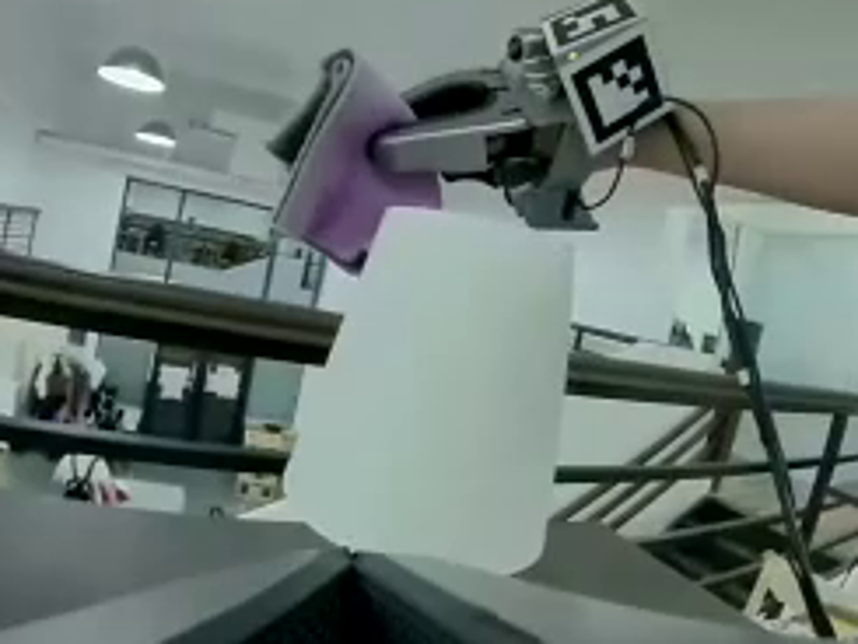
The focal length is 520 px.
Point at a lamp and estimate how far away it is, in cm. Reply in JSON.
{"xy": [436, 383], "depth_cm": 24.5}
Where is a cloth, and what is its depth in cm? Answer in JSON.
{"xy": [351, 176], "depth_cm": 34.3}
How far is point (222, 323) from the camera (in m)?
0.686
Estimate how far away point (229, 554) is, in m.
0.540
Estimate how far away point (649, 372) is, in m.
0.974
